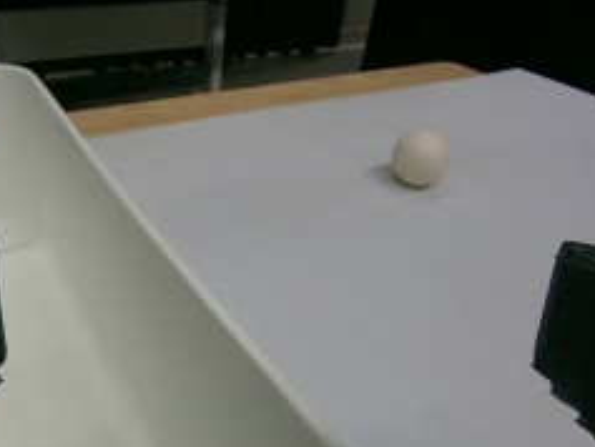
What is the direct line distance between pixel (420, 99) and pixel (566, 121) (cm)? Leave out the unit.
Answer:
14.3
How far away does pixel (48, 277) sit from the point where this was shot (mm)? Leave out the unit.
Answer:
273
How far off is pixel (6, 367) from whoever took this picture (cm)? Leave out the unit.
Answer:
22.2
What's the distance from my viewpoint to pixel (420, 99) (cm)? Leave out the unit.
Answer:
58.7
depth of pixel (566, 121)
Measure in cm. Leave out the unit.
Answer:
58.7
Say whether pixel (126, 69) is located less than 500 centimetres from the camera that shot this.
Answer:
yes
